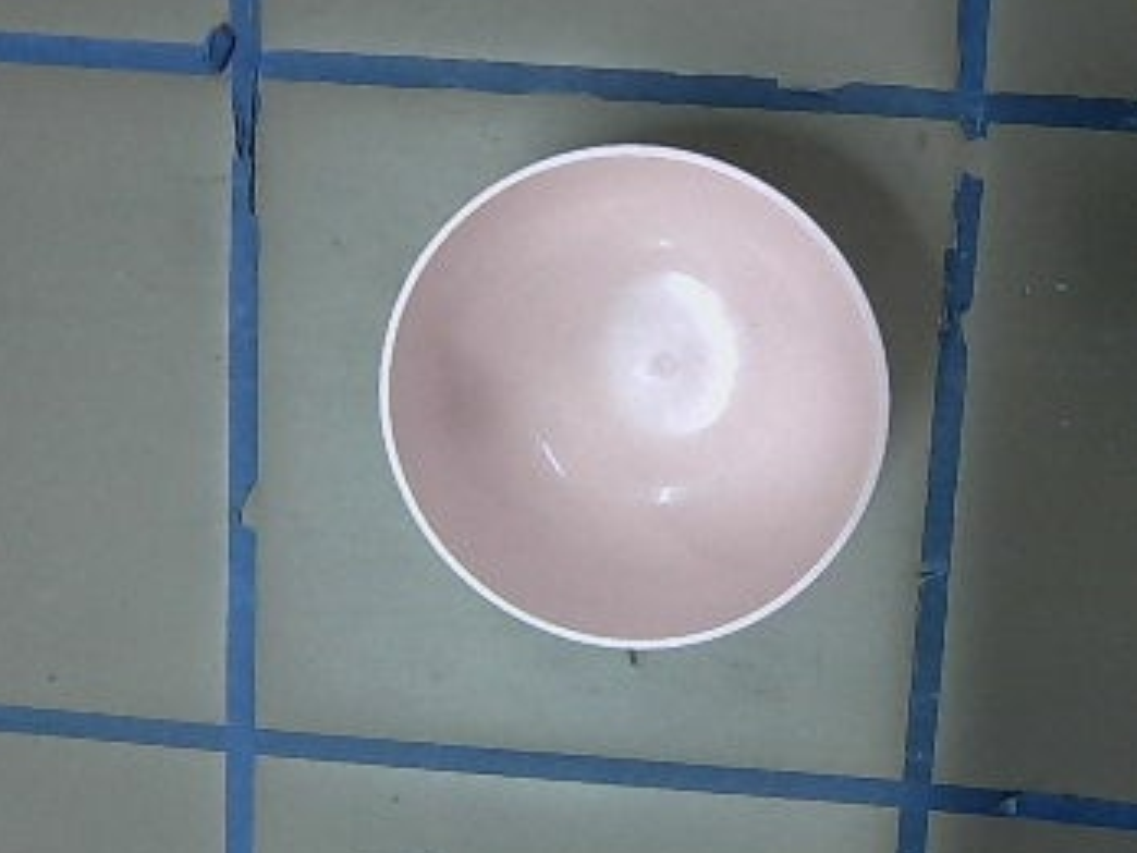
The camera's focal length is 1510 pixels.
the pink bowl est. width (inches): 6.0
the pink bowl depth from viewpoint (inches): 19.8
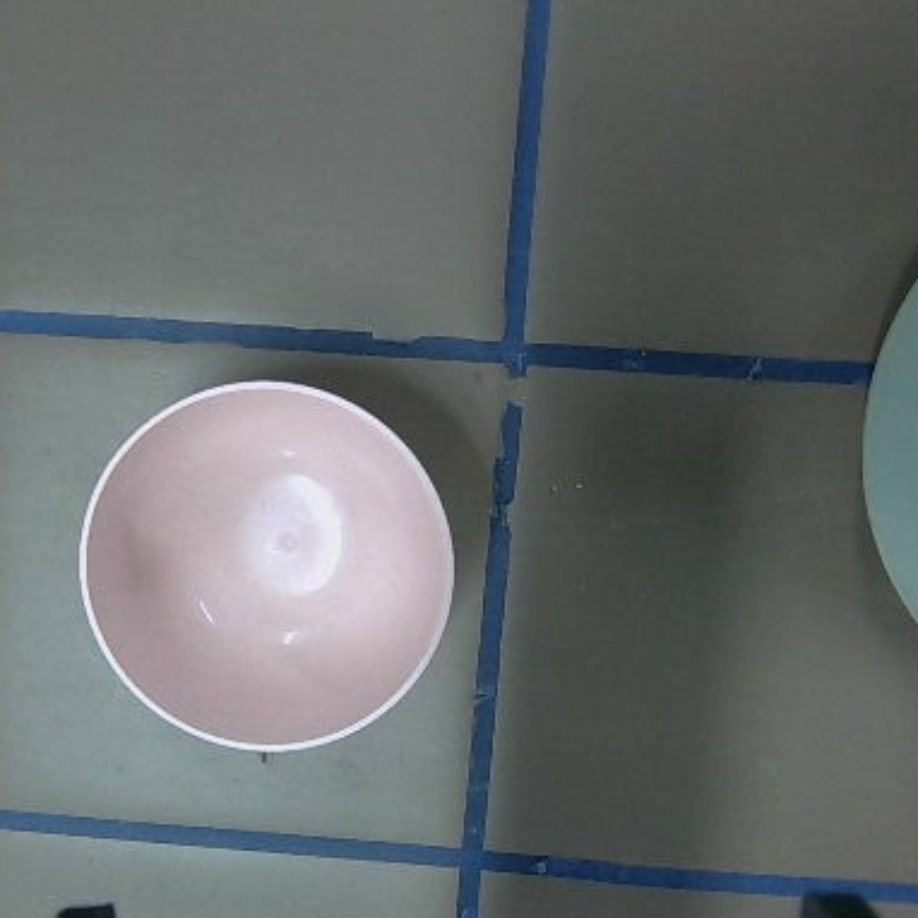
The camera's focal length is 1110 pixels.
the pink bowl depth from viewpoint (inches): 19.9
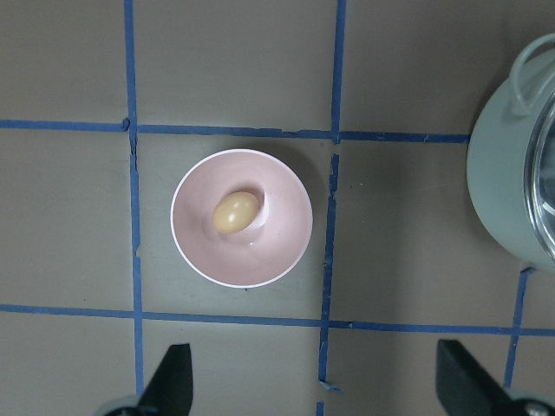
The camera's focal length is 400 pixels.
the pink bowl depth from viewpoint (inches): 18.9
